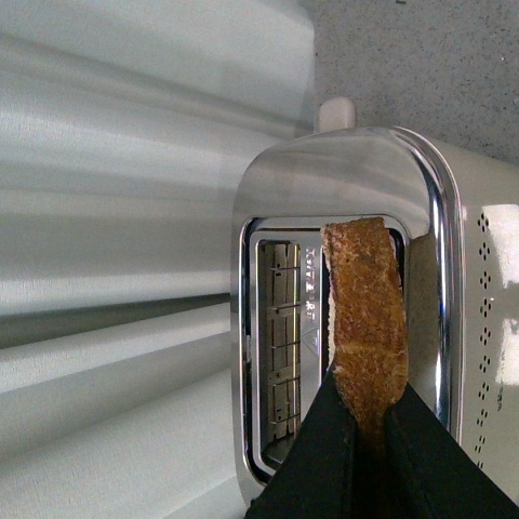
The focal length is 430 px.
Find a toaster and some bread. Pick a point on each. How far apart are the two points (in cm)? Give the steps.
Toaster: at (468, 218), depth: about 18.5 cm
Bread: at (368, 332), depth: about 8.2 cm
Offset in the image plane: about 6.6 cm
Depth offset = 18.5 - 8.2 = 10.3 cm
Total distance = sqrt(offset in the image plane^2 + depth offset^2) = sqrt(6.6^2 + 10.3^2) = 12.2 cm
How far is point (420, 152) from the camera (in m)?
0.18
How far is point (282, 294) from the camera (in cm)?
26.5
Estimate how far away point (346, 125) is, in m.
0.25
